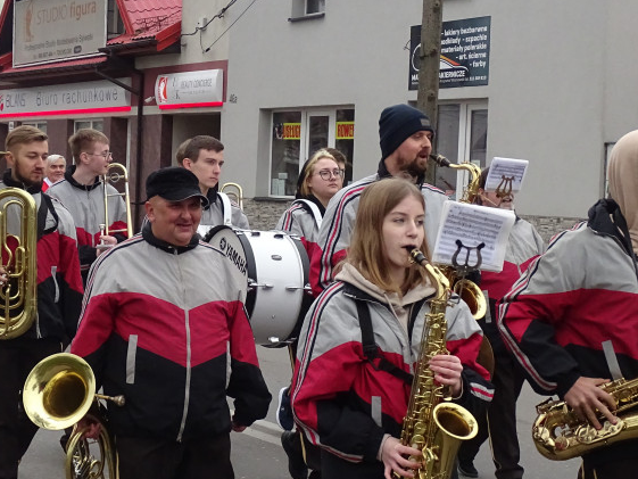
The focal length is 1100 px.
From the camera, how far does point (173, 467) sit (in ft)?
14.1

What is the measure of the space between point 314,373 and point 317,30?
15.7 m

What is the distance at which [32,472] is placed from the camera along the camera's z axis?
267 inches

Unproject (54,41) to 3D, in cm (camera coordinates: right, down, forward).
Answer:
(-630, -470, 2616)

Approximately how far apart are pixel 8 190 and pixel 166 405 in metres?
1.97

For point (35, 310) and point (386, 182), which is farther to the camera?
point (35, 310)

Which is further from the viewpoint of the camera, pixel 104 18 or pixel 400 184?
pixel 104 18

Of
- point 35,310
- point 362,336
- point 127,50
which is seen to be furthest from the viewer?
point 127,50

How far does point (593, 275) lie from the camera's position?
364cm

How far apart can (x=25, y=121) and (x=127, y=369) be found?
81.8 ft

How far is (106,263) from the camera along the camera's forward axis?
168 inches

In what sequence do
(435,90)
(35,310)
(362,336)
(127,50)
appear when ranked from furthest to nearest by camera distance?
(127,50), (435,90), (35,310), (362,336)

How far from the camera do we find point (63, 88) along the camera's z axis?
25896 mm

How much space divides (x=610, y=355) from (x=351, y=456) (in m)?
0.98

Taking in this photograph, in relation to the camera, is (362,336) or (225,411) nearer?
(362,336)

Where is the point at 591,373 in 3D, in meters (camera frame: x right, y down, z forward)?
(0.91, 0.45, 3.68)

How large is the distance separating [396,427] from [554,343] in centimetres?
68

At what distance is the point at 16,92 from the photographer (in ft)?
91.8

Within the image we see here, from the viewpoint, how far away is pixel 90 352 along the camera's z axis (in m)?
4.21

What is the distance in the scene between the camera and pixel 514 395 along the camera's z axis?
21.9 ft

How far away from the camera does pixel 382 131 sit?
17.8 ft

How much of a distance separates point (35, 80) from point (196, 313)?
24.1m

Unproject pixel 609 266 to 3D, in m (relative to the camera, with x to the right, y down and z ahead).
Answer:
(0.95, 0.09, 3.63)
